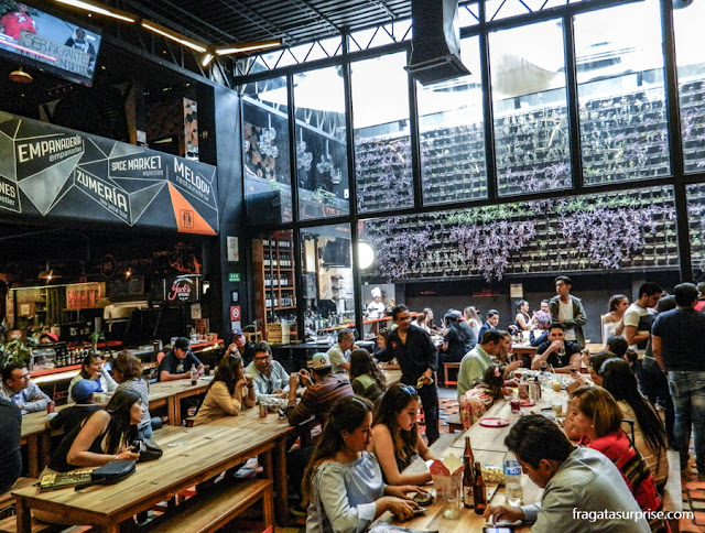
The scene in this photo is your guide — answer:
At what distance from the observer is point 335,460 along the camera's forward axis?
2.53 m

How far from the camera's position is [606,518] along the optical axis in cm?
183

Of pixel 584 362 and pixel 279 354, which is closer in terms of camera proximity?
pixel 584 362

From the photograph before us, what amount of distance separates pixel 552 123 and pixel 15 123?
7140mm

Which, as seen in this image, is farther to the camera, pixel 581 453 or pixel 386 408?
pixel 386 408

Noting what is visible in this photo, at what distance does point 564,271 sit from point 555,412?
9.18 m

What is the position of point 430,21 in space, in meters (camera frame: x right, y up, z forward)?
(0.87, 2.74, 5.68)

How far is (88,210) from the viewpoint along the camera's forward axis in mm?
6902

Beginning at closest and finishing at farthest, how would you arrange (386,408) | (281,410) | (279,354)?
(386,408) → (281,410) → (279,354)

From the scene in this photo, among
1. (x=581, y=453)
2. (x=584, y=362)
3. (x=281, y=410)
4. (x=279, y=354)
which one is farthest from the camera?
(x=279, y=354)

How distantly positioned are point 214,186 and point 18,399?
190 inches

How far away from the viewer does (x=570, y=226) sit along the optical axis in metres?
12.1

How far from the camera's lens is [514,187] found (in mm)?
7695

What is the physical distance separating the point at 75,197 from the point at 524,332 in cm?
835

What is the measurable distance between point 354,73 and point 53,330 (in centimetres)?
940

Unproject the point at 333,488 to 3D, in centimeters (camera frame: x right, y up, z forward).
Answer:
(-9, -104, 238)

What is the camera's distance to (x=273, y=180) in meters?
9.53

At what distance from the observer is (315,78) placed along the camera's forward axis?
9117mm

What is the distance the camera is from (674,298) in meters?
5.11

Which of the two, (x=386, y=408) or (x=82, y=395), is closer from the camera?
(x=386, y=408)

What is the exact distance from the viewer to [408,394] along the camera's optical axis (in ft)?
9.90

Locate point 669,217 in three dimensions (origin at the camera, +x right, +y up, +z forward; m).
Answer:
(6.84, 1.06, 11.00)

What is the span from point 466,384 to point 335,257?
22.2 ft
